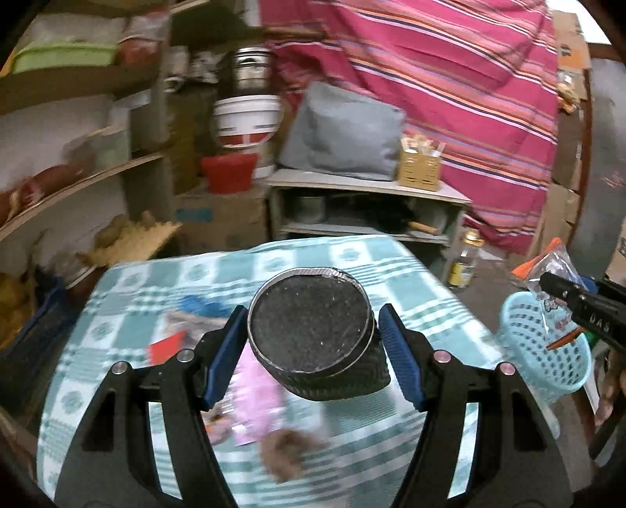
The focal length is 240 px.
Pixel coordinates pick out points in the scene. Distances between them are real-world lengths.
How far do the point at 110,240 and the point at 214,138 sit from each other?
620 millimetres

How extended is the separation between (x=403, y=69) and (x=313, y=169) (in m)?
0.67

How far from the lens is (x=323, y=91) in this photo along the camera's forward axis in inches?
31.14

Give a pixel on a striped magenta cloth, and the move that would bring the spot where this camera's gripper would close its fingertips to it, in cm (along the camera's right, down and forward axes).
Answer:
[449, 78], offset (68.4, -88.7, 70.6)

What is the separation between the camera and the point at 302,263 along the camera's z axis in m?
0.48

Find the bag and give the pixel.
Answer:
[552,269]

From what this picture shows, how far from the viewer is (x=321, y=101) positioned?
0.79 m

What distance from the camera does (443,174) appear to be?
104.9cm

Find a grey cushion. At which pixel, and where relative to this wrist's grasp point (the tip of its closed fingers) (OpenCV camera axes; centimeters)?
(344, 132), offset (11.6, -45.9, 67.5)

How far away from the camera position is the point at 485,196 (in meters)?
1.08

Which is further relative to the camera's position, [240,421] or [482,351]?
[482,351]

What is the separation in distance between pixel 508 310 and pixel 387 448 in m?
0.31

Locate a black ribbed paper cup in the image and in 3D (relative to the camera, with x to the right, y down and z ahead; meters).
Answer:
[313,335], at (0.000, 0.036, 0.095)

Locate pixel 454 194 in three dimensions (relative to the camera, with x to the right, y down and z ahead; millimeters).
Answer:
(549, -210, 805)

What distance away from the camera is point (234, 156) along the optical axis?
80.4cm

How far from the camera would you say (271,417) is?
7.93 inches

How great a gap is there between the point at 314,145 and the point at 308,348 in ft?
3.07

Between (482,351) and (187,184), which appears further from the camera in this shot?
(187,184)

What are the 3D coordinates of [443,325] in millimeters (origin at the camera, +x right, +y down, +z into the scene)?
(204, 120, 325)

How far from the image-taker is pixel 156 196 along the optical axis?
0.72 meters

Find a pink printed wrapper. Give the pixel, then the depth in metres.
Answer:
(254, 395), 0.209 metres

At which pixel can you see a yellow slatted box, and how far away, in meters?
(418, 167), 0.777 meters

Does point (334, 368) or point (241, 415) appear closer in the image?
point (334, 368)
